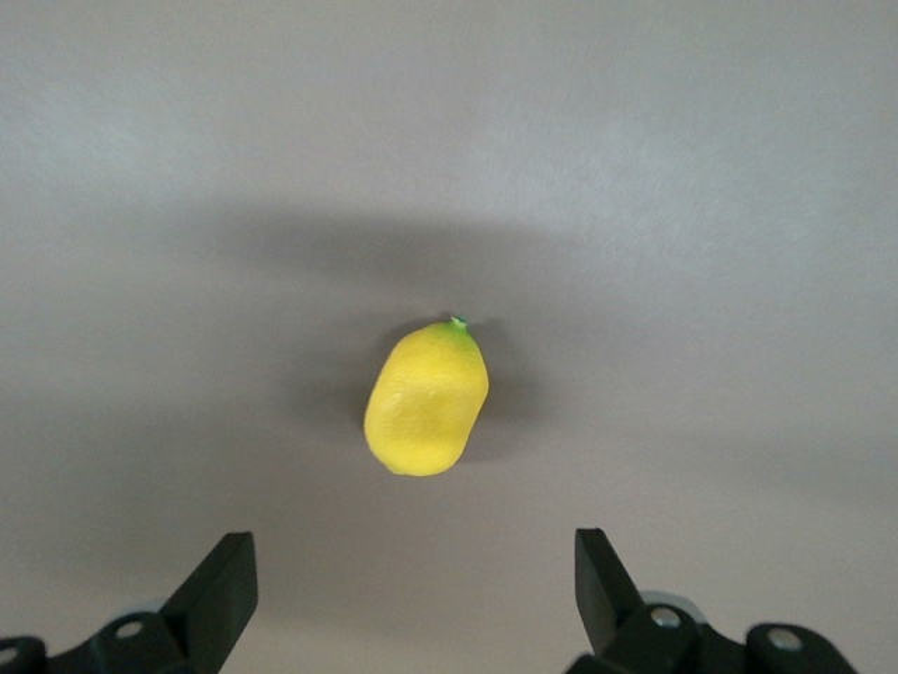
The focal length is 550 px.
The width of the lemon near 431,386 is 0.06 m.
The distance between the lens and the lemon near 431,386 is 0.28 m.
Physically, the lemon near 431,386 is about 0.09 m in length.
